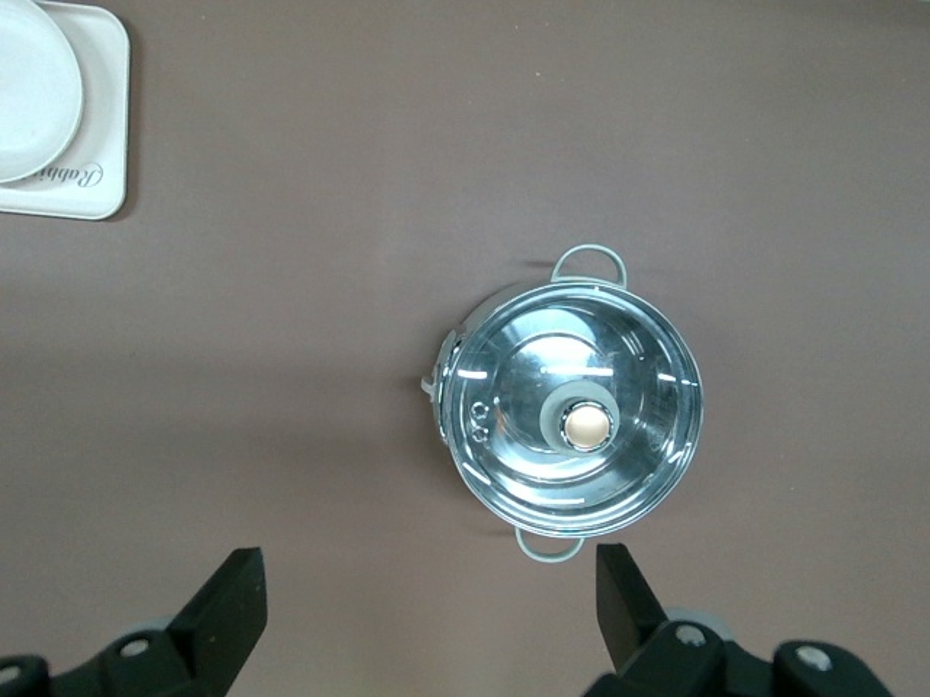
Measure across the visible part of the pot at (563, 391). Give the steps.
Actual span ≈ 23.8 cm
Edges: (461, 472), (679, 336)
Span in pixels = √((679 − 461)² + (472 − 336)²) = 257 px
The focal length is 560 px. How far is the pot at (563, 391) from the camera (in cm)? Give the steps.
Distance = focal length × actual span ÷ span in pixels = 560 × 23.8 ÷ 257 = 51.9 cm
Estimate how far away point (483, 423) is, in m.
0.53
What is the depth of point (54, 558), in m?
0.65
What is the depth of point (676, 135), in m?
0.63
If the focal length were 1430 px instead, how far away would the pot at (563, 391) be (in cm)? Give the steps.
Distance = focal length × actual span ÷ span in pixels = 1430 × 23.8 ÷ 257 = 132.4 cm
